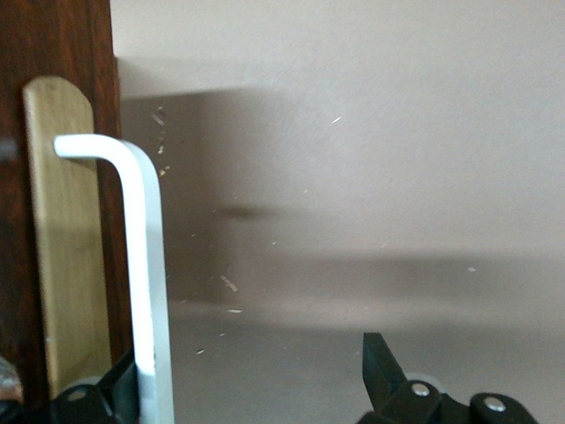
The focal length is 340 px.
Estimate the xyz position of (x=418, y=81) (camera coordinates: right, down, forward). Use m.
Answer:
(0.091, -0.092, 0.232)

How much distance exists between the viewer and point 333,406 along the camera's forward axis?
0.266 metres

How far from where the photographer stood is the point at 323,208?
0.252m

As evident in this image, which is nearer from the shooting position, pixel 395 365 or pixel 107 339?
pixel 395 365

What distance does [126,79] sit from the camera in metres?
0.270

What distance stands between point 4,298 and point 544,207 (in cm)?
29.1

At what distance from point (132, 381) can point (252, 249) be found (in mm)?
150

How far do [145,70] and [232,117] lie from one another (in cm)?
8.1

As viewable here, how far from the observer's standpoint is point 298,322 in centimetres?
26.5

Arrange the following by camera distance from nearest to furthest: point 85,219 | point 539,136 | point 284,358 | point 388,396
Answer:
point 388,396 → point 85,219 → point 539,136 → point 284,358

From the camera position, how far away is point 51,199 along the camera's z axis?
4.86 inches

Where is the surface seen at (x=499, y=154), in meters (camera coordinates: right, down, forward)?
(0.144, -0.041, 0.228)

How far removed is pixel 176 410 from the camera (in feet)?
0.971

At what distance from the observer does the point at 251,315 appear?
271 millimetres

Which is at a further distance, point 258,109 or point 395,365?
point 258,109

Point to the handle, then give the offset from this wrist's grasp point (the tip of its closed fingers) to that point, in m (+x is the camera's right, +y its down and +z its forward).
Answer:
(146, 264), offset (-0.037, -0.046, -0.048)

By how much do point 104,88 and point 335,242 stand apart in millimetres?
173

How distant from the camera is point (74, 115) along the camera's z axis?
0.439 ft
